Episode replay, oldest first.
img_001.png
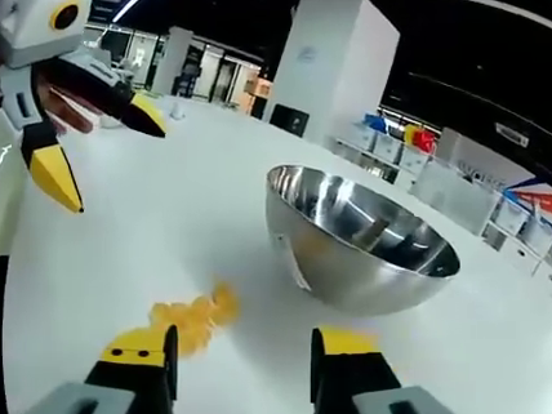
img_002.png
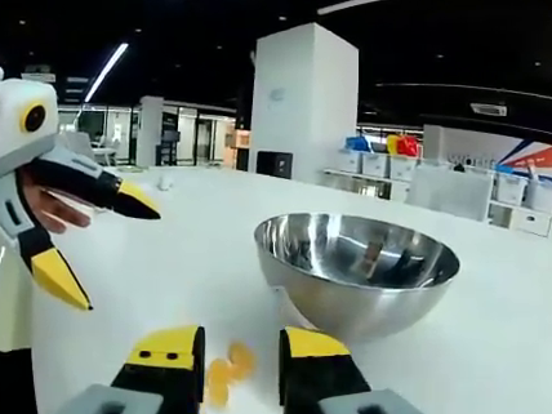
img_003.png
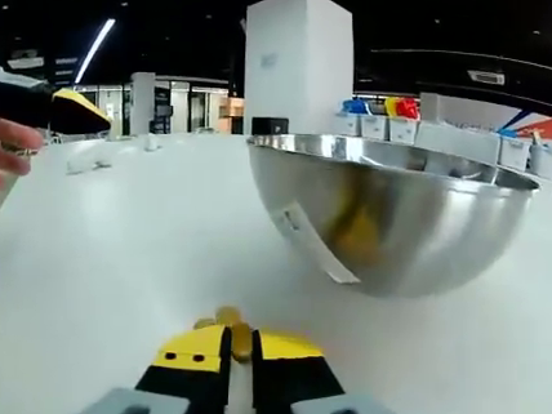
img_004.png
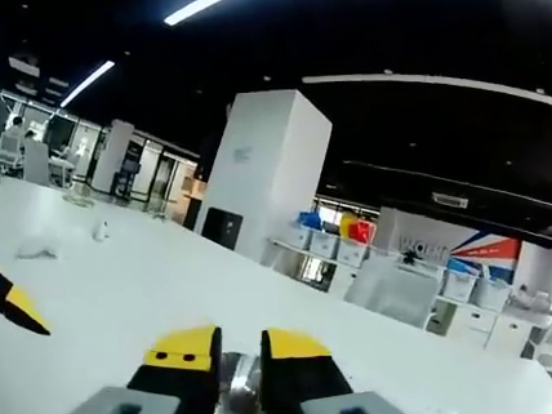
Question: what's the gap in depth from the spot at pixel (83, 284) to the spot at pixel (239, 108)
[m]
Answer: 3.201 metres

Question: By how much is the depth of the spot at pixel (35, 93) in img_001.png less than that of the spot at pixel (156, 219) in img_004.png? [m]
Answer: 1.492 metres

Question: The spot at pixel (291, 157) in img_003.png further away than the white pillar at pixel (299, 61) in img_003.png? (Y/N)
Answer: N

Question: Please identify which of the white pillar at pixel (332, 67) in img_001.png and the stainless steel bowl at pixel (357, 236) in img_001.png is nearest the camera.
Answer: the stainless steel bowl

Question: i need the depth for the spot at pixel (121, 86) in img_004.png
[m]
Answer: 4.275 metres

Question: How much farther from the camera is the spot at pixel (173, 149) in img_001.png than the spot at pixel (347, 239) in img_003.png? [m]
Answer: 0.415 metres

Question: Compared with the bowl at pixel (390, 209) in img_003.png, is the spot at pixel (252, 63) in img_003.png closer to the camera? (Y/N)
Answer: N

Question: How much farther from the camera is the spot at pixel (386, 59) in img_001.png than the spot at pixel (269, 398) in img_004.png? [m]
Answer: 2.960 metres

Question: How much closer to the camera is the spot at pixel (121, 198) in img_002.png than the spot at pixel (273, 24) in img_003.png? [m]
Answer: 2.634 metres

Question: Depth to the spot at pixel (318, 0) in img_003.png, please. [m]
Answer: 2.582 metres

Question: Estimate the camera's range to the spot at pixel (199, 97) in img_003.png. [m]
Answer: 5.553 metres

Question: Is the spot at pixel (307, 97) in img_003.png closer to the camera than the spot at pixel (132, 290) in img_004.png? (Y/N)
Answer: N

